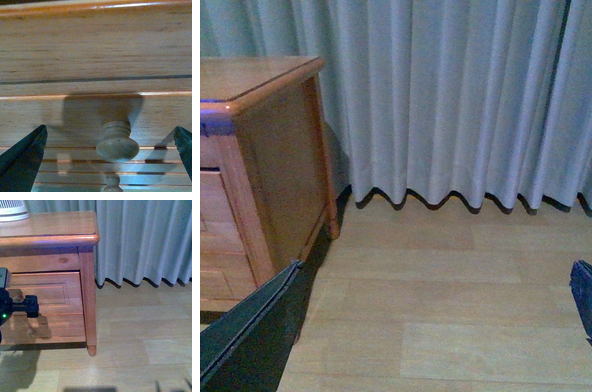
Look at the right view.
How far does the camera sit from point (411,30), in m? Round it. 0.84
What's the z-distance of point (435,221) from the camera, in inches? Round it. 41
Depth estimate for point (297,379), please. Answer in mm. 612
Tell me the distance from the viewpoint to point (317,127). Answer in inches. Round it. 31
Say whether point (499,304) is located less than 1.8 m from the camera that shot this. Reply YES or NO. YES.
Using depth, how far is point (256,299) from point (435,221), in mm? 982
